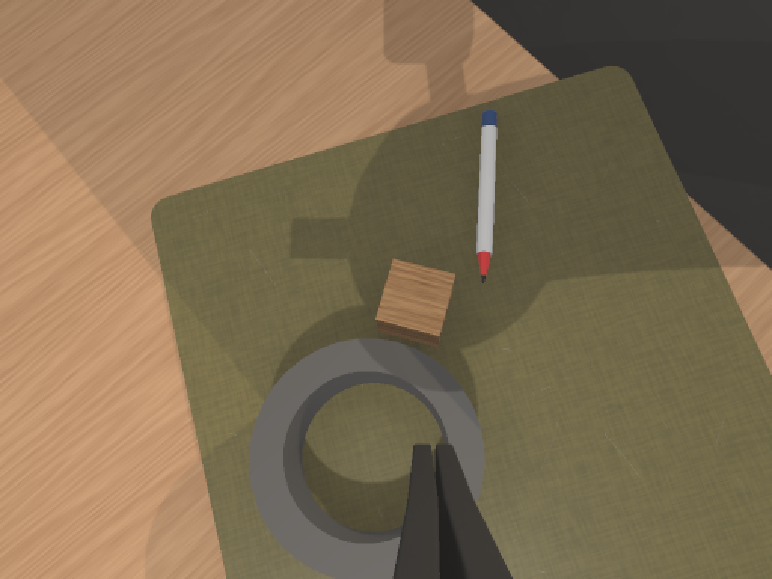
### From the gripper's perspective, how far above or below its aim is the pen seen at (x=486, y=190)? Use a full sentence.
The end-effector-frame vertical offset from the gripper line to the pen seen at (x=486, y=190) comes out to 56 millimeters up.

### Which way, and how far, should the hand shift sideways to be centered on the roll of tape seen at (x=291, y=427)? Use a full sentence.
Relative to the jaws, the side-to-side position of the roll of tape seen at (x=291, y=427) is 57 millimeters to the left.

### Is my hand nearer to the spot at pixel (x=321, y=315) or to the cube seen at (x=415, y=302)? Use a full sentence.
The fingertips lie closer to one of the spot at pixel (x=321, y=315) and the cube seen at (x=415, y=302): the cube seen at (x=415, y=302).

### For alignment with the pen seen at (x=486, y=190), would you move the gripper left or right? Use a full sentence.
The side of the gripper that the pen seen at (x=486, y=190) is on is the right.

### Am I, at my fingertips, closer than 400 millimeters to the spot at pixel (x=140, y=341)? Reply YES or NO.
YES

